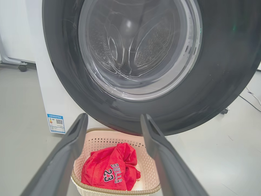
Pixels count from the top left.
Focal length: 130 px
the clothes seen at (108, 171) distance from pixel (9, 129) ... 0.483 meters
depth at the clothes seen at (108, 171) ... 0.369 meters
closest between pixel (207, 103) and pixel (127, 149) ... Pixel (207, 103)
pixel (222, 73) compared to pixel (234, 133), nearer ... Pixel (222, 73)
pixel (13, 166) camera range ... 0.395 meters
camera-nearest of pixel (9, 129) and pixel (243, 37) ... Pixel (243, 37)
